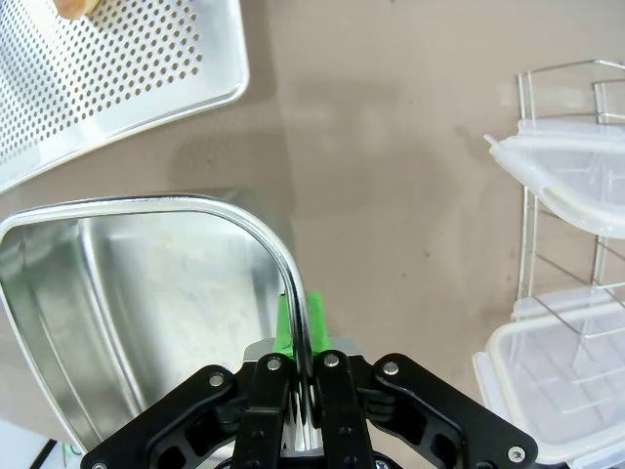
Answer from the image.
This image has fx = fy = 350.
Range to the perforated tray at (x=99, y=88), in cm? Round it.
Maybe 27 cm.

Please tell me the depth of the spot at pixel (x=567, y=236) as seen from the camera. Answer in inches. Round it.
Its depth is about 11 in.

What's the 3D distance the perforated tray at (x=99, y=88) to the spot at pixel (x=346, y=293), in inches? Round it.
I get 12 in.

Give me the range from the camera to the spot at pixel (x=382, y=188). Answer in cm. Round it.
I'd say 28 cm.

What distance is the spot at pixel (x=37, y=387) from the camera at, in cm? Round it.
The depth is 40 cm.

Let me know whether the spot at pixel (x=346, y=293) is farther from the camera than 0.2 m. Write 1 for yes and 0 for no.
1

